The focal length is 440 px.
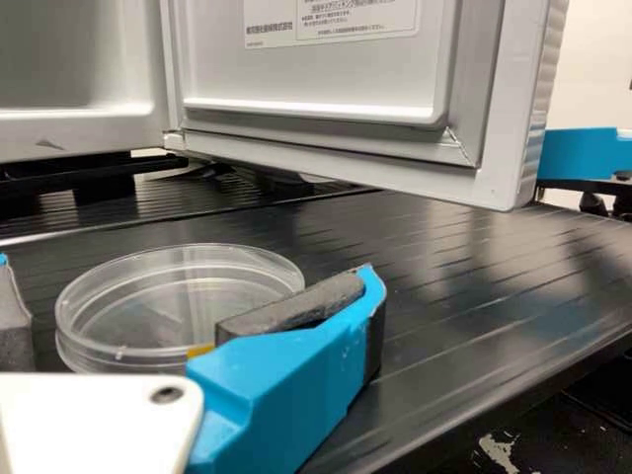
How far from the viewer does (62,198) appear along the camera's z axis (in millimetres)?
406

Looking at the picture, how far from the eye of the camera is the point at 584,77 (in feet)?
3.232

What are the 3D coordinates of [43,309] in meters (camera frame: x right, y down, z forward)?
(-0.120, 0.034, 0.199)

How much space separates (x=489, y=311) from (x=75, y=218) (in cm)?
29.7

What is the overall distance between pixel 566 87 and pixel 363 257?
38.82 inches

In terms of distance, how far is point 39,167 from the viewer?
1.174ft

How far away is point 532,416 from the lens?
347mm

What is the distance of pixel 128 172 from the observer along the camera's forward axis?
413mm

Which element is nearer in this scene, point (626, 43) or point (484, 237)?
point (484, 237)

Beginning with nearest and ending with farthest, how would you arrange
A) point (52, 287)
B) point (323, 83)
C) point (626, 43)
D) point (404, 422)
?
point (404, 422), point (52, 287), point (323, 83), point (626, 43)

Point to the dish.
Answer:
[173,301]

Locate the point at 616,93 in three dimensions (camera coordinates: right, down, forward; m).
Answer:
(0.655, -0.302, 0.957)

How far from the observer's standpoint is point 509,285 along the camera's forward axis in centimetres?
22.7

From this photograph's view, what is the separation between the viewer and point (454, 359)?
0.163 m

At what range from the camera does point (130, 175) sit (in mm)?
427

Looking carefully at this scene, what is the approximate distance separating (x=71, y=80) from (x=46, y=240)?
0.899 ft

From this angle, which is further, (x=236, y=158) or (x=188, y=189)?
(x=188, y=189)

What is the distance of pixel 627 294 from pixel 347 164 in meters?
0.164
